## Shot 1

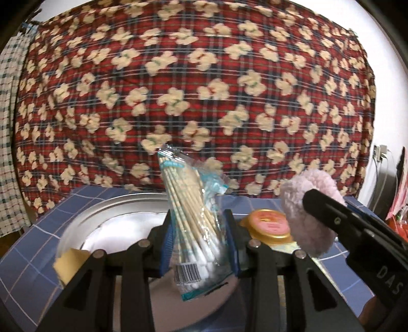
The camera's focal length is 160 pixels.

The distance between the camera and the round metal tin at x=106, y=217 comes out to 26 centimetres.
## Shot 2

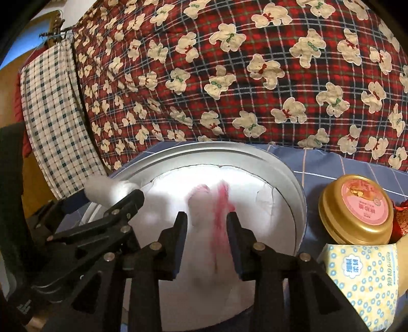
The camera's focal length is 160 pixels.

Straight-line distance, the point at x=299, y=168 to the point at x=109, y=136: 79 centimetres.
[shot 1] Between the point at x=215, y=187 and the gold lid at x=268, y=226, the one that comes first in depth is the point at x=215, y=187.
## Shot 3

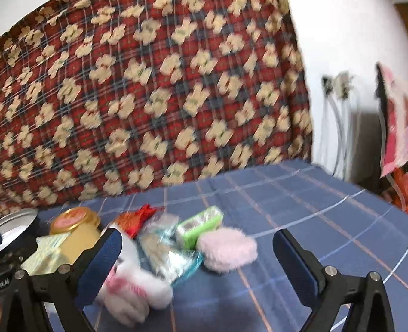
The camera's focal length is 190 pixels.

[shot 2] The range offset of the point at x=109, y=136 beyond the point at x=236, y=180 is 41 centimetres.
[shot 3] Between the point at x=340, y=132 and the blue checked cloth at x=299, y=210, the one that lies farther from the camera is the point at x=340, y=132.
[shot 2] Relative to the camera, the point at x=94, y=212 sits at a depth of 17 centimetres.
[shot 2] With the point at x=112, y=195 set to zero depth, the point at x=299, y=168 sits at 12 centimetres.
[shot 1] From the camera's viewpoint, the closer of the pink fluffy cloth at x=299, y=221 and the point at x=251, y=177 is the pink fluffy cloth at x=299, y=221.
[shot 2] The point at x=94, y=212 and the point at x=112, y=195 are 7 centimetres apart.
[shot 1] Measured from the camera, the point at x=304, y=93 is 35 centimetres away.
